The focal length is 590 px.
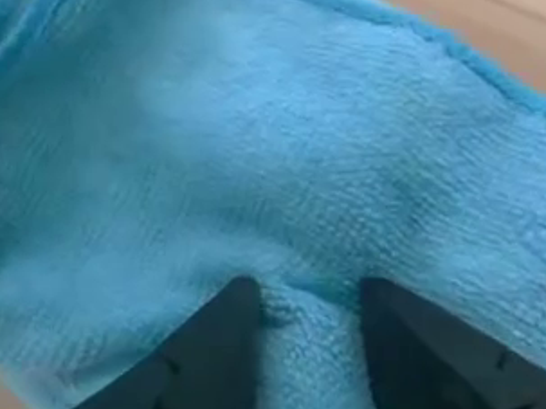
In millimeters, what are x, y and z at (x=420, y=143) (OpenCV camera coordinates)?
(29, -12, 116)

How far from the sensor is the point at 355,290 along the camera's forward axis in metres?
0.110

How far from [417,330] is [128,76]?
0.249 ft

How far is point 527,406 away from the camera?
0.202 feet

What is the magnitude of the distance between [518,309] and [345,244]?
0.033 metres

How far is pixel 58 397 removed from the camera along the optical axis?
111mm

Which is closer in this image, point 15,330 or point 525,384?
point 525,384

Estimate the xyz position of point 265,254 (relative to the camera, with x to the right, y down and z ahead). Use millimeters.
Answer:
(-1, 10, 112)

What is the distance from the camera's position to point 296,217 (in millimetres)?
112

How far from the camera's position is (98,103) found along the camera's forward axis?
117 millimetres

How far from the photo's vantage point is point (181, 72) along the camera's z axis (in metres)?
0.121

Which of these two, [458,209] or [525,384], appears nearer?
[525,384]

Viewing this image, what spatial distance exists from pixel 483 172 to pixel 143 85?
0.070m

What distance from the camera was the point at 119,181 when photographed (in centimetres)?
11.7

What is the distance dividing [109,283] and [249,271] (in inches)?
1.07

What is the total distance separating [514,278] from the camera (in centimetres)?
10.8

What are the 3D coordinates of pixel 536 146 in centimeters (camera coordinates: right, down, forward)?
(5.2, -1.2, 11.8)

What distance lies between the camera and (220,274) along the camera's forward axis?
0.365ft

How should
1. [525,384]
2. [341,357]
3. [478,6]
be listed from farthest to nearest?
[478,6] → [341,357] → [525,384]

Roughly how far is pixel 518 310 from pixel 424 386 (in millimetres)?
38

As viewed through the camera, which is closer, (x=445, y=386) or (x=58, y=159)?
(x=445, y=386)

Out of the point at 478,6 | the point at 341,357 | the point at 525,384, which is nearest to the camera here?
the point at 525,384

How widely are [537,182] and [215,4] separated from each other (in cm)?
7.6
